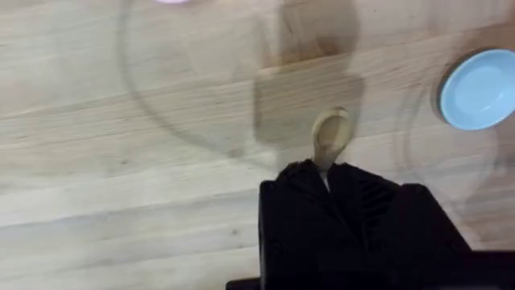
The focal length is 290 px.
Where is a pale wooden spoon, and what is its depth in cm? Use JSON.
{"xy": [330, 138], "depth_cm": 20.2}
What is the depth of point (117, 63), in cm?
28.0
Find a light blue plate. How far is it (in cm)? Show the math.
Pixel: (481, 89)
Endpoints: (474, 51), (474, 130)
Span in the image = 130 - 51 = 79 px
True span ≈ 8.0 cm
Depth = focal length × true span / span in the image = 290 × 8.0 / 79 = 29.4 cm
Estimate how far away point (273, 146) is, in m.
0.322
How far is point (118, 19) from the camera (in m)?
0.261
